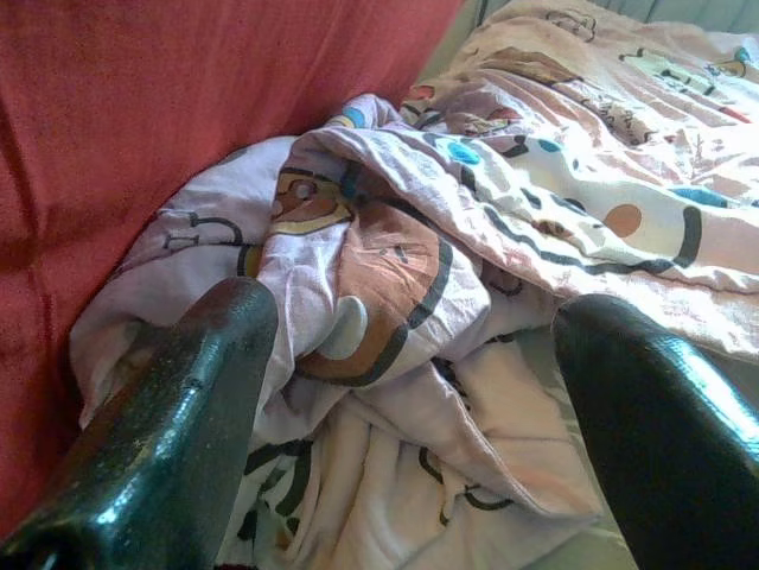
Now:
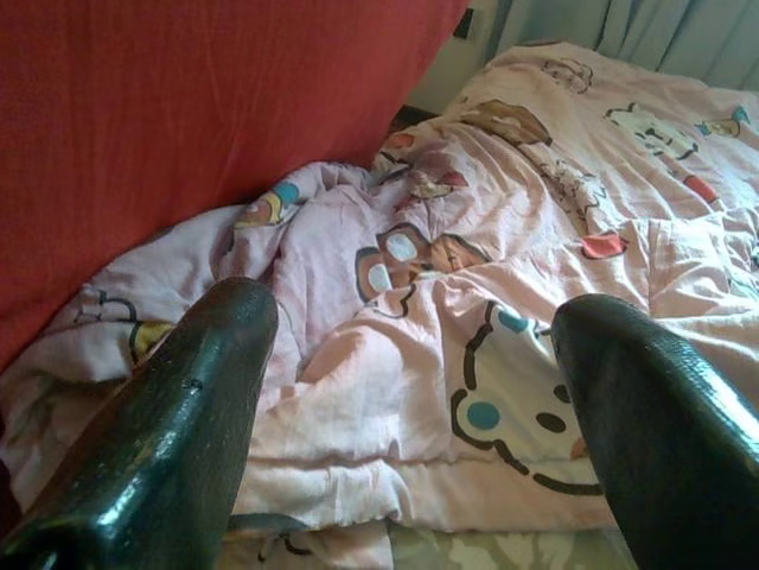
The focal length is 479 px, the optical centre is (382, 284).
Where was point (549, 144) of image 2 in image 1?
[583, 82]
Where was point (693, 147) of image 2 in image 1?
[711, 85]
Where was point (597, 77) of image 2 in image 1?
[599, 27]
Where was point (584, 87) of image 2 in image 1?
[590, 35]
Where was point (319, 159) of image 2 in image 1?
[372, 91]
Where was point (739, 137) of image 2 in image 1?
[745, 76]
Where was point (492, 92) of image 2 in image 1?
[503, 41]
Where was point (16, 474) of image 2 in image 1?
hidden
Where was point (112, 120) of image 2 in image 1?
out of view
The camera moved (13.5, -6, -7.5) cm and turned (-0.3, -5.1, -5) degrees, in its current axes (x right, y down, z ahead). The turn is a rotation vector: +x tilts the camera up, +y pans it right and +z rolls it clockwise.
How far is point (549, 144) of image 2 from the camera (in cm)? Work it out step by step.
Match in image 1: (583, 82)
Lens distortion: small
With the camera's turn undone = (583, 82) rotated by (0.3, 5.1, 5) degrees = (654, 91)
Disparity in x = 654 - 549 = 105 px
Pixels from centre = 654 - 382 = 272 px
Depth = (focal length * move right - pixels from centre * move ahead) / disparity = (479 * 13.5 - 272 * (-7.5)) / 105 = (6466.5 - (-2040)) / 105 = 8506.5 / 105 = 81.0 cm
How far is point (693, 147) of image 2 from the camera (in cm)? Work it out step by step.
Match in image 1: (711, 85)
Lens distortion: small
With the camera's turn undone = (711, 85) rotated by (0.3, 5.1, 5) degrees = (797, 101)
Disparity in x = 797 - 693 = 104 px
Pixels from centre = 797 - 382 = 415 px
Depth = (focal length * move right - pixels from centre * move ahead) / disparity = (479 * 13.5 - 415 * (-7.5)) / 104 = (6466.5 - (-3112.5)) / 104 = 9579 / 104 = 92.1 cm
